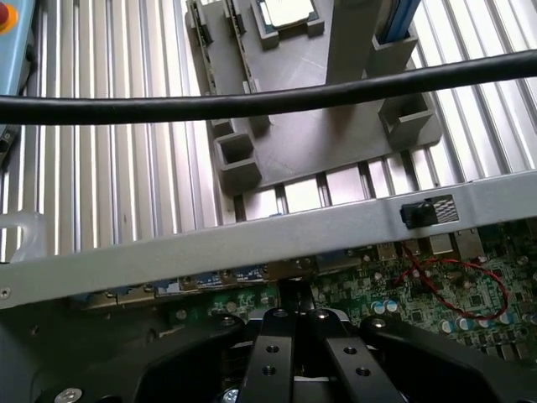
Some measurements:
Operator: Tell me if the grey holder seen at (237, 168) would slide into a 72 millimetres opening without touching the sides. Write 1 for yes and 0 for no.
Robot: 1
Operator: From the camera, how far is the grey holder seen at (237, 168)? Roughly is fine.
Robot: Roughly 0.28 metres
